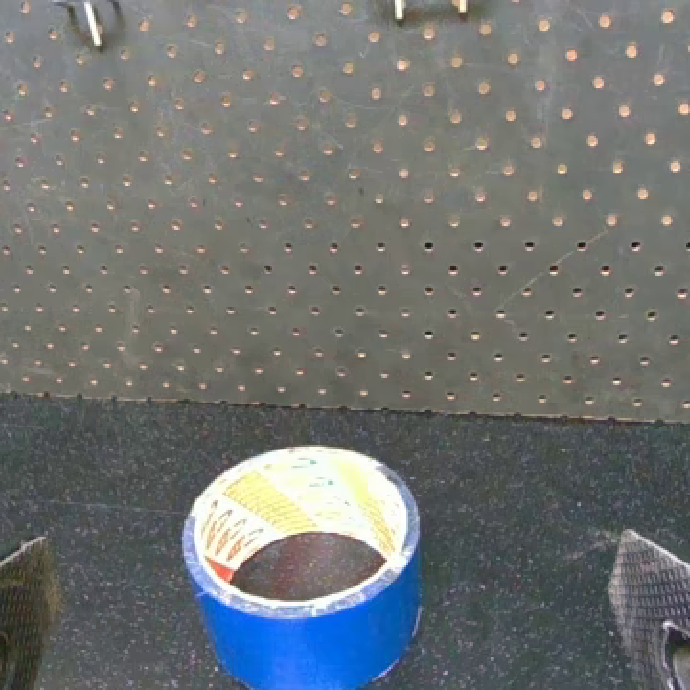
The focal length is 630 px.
wrist-cam vertical offset from the gripper's centerline to the tape roll near (299, 562) (cm; count down as positive): +14.9
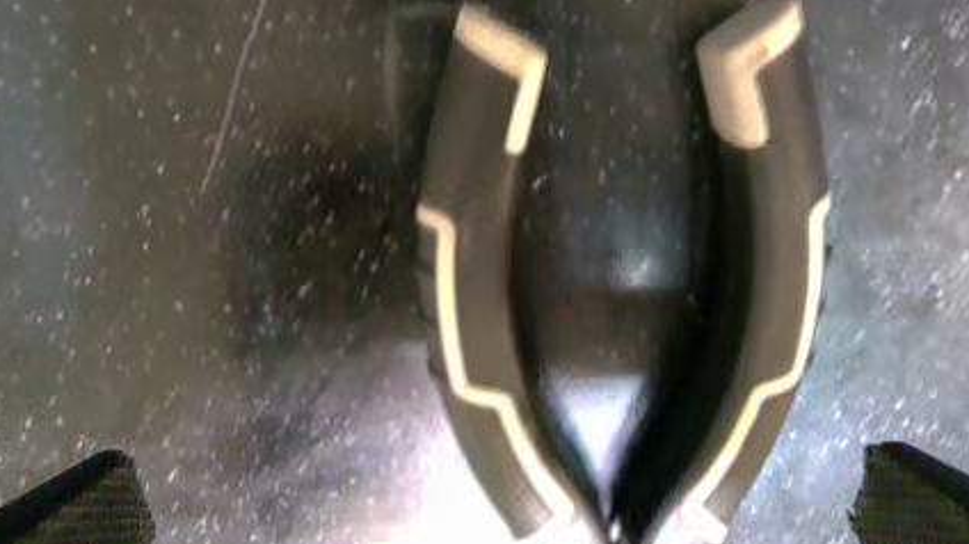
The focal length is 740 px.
wrist-cam vertical offset from the gripper's centerline to the spread handles near (485, 305) (cm; positive means down): -2.1
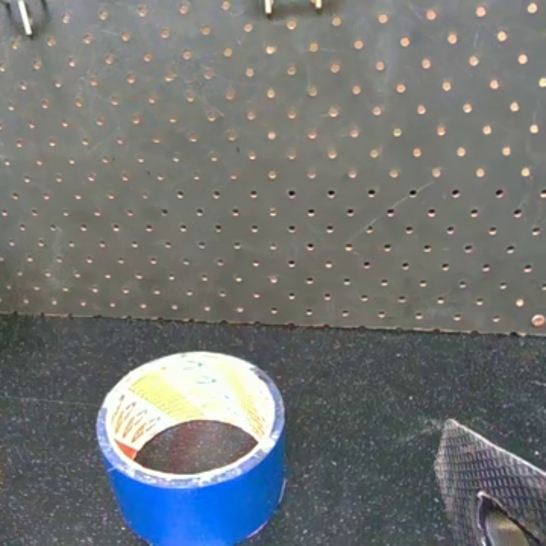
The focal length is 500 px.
wrist-cam vertical offset from the gripper's centerline to the tape roll near (190, 440) (cm; use signs: + is down): +14.7
